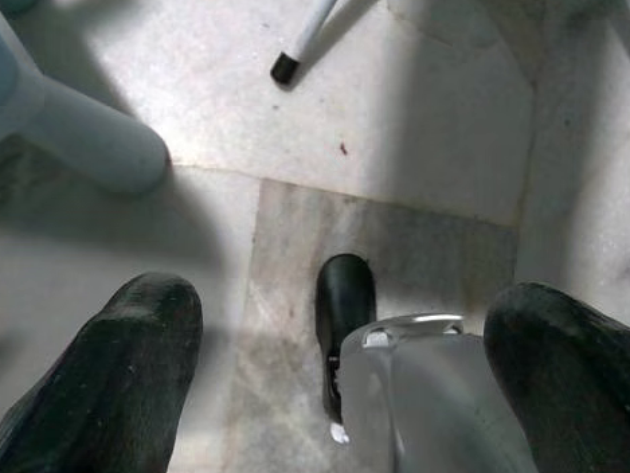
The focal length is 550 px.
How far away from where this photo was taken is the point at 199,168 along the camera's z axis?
64.6 cm

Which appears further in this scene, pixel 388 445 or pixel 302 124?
pixel 302 124

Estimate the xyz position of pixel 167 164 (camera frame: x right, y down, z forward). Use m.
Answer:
(-0.174, -0.084, 0.642)

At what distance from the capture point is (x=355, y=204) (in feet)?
2.139

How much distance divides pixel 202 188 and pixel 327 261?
17.0 centimetres

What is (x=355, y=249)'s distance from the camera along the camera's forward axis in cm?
65.1

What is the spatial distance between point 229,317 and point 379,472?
0.409 meters

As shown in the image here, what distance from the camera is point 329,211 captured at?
2.134 feet

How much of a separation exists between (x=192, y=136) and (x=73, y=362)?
60.6cm

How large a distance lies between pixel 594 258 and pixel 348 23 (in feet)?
1.343

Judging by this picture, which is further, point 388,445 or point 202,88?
point 202,88

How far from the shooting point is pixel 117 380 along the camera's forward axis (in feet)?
0.211

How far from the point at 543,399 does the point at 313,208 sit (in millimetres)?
570

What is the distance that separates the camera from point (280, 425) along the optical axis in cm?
64.0

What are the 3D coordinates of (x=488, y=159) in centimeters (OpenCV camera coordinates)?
(20.7, -9.2, 66.1)

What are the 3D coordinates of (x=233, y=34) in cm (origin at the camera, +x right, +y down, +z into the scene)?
(-9.7, -23.8, 65.0)

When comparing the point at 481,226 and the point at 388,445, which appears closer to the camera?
the point at 388,445

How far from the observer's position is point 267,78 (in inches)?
25.61

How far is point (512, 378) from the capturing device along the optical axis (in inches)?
3.77

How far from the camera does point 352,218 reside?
0.651 m

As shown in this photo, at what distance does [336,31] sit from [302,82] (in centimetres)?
7.3
